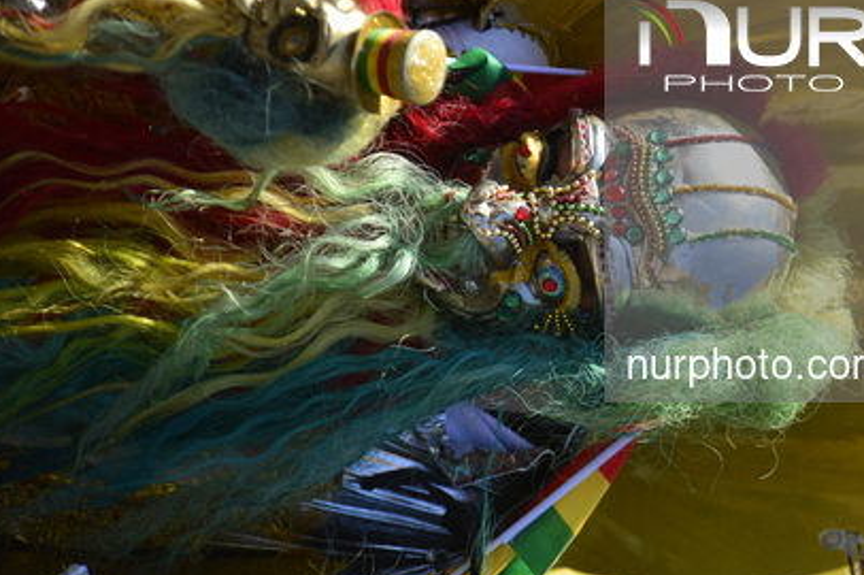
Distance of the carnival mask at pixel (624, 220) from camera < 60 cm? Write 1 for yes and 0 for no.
0
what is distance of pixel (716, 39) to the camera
132.0 cm
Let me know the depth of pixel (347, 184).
118.2 cm
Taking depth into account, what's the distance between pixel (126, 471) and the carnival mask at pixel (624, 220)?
46.7 cm
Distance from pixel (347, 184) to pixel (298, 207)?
4.4 cm
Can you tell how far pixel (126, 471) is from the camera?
118.1 cm
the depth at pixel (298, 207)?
117.5 cm
